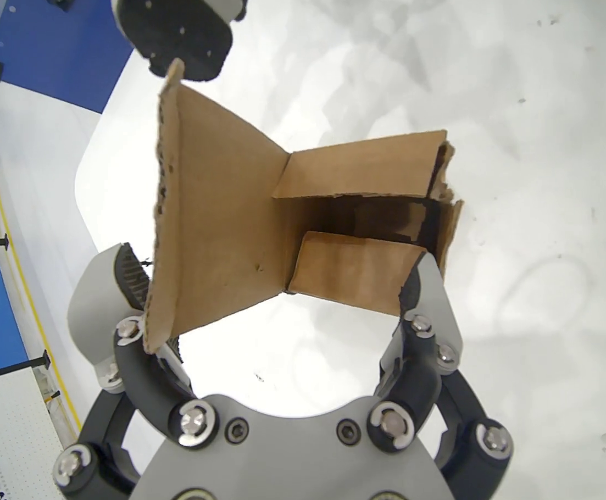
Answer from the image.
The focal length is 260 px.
Prompt: If I drew a straight line from the surface at 438,418 to the surface at 149,322, how long would it be? Roughly is fine. Tell me briefly.
Response: Best guess: 22 centimetres.

Prompt: Can you tell me which is farther away, the surface at 438,418 or the surface at 105,126? Answer in a sentence.
Response: The farther one is the surface at 105,126.

Prompt: From where this photo was taken, how far away is the surface at 364,226? Roughly is fine. Tell me briefly.
Response: 21 centimetres from the camera.

Prompt: Estimate how far the surface at 364,226 lies from the surface at 493,323 in the physical scene. Roughly is fine. Tell me briefly.
Response: Estimated: 11 centimetres.

Prompt: Next, the distance between the surface at 105,126 and the surface at 518,76. Roughly is fine. Tell me briefly.
Response: Around 48 centimetres, point to point.

Prompt: Need depth of the surface at 493,323 from the camera. Roughly is fine. Answer in a sentence.
Response: It's 18 centimetres away.

Prompt: From where this photo was taken, how far away is the surface at 149,322? Roughly is fine. Tell me briefly.
Response: Approximately 7 centimetres.

Prompt: What distance separates the surface at 518,76 from the camera? Roughly is fine. Tell me briefly.
Response: Estimated at 16 centimetres.

